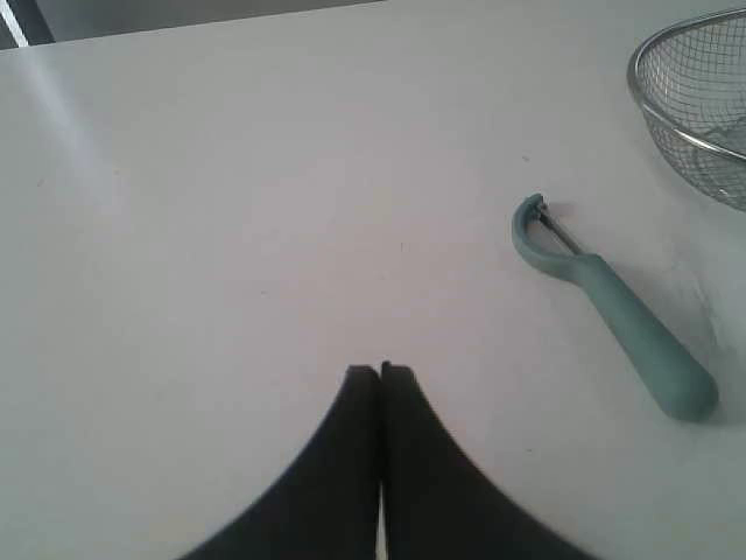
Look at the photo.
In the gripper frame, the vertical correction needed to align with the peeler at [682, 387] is 6.6 cm down.
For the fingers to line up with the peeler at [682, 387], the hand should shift 12.9 cm right.
